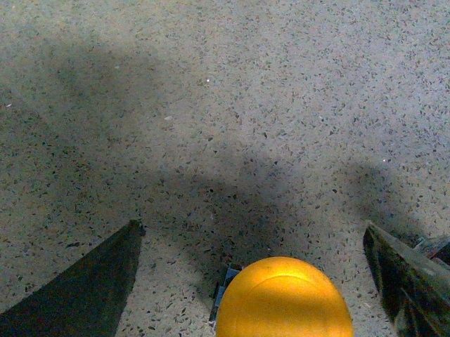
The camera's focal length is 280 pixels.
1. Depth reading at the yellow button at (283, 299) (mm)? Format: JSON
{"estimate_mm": 75}
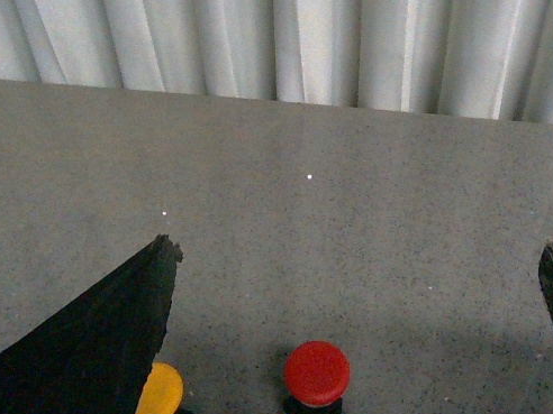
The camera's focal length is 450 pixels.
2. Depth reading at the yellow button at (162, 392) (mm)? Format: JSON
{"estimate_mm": 246}
